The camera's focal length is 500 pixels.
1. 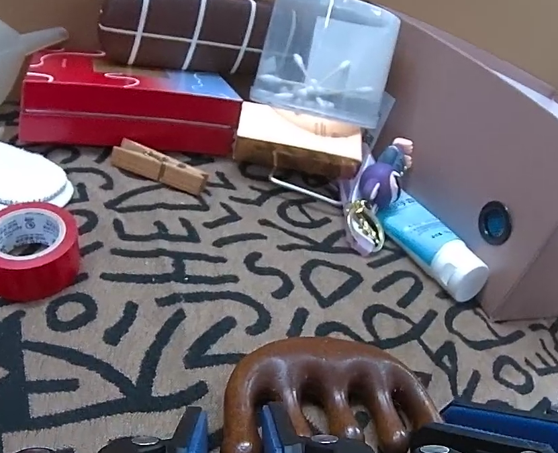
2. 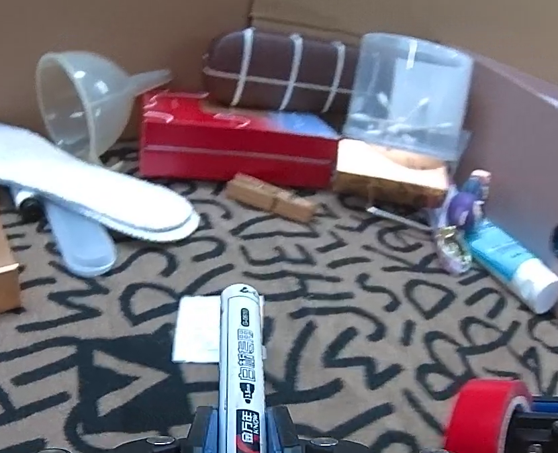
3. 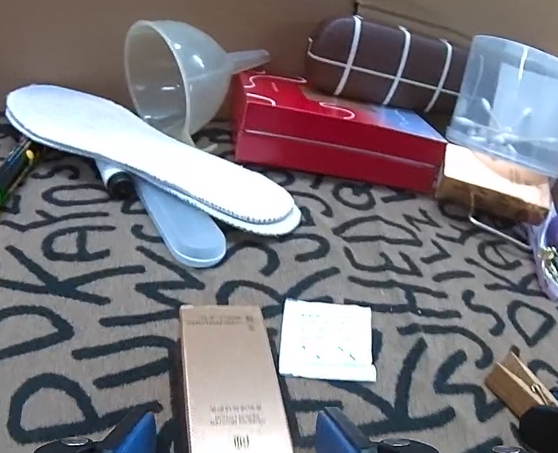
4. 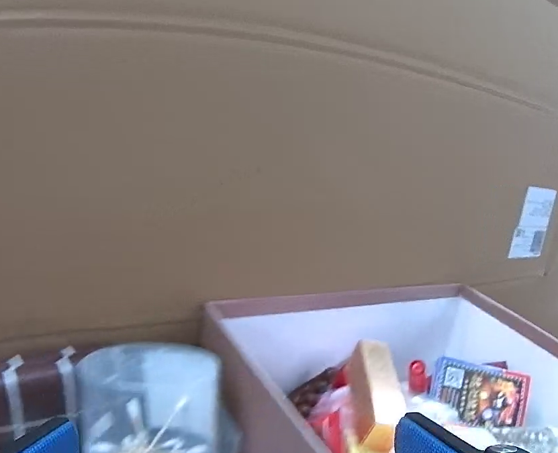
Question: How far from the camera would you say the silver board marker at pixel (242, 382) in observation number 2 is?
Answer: That's 5.6 inches.

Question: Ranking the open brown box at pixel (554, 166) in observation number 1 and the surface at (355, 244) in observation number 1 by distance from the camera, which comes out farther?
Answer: That would be the surface at (355, 244) in observation number 1.

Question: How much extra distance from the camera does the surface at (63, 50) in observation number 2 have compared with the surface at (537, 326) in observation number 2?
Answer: It's 2.8 inches deeper.

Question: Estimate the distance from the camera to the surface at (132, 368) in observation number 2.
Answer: The surface at (132, 368) in observation number 2 sits about 8.0 inches away.

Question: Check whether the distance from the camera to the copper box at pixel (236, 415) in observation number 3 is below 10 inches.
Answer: yes

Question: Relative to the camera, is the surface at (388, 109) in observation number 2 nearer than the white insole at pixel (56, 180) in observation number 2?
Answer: no

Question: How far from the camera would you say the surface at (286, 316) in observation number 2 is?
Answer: Approximately 9.8 inches.

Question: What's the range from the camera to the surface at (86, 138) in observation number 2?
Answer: 14.2 inches from the camera.

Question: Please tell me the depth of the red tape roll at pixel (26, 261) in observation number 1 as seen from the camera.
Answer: It's about 7.4 inches away.

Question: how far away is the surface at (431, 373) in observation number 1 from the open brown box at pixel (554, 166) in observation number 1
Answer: ~5.3 inches

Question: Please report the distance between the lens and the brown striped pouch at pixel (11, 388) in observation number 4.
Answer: 11.2 inches from the camera.

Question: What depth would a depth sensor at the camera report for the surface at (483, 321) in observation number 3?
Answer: 9.8 inches from the camera.

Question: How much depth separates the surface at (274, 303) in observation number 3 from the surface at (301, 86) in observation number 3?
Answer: 5.5 inches, approximately.

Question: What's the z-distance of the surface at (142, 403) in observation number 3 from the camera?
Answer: The camera is 6.7 inches from the surface at (142, 403) in observation number 3.

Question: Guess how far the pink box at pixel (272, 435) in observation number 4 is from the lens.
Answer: The camera is 11.2 inches from the pink box at pixel (272, 435) in observation number 4.

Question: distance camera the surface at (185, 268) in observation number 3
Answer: The depth is 9.4 inches.

